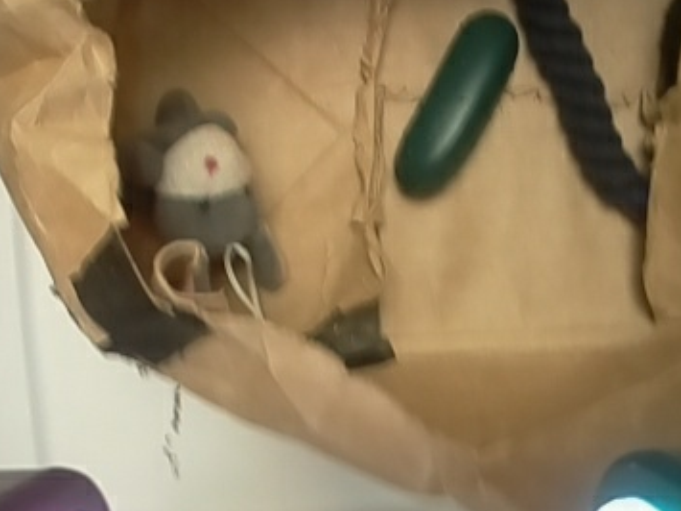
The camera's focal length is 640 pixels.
[request] What's the depth to the spot at x=357, y=91? Round it.
[reply] 24 cm
[request] Any idea how far the spot at x=73, y=438 is from the grey plush mouse at x=208, y=189? Round it.
[reply] 13 cm
[request] Please tell me the depth of the plastic pickle at x=459, y=104 as seen from the camera. Round it.
[reply] 23 cm
[request] i need the depth for the spot at x=73, y=438
Round it.
[reply] 25 cm
[request] Compute the depth of the grey plush mouse at x=208, y=189 in camera coordinates. Round it.
[reply] 20 cm
[request] depth from camera for the spot at x=499, y=120
Round it.
[reply] 25 cm
[request] Give the 3D distance separating the spot at x=672, y=425 and the plastic pickle at x=459, y=104. Round it.
[reply] 13 cm
[request] From where the camera stands, is the spot at x=672, y=425 or the spot at x=156, y=496 closer?
[reply] the spot at x=672, y=425
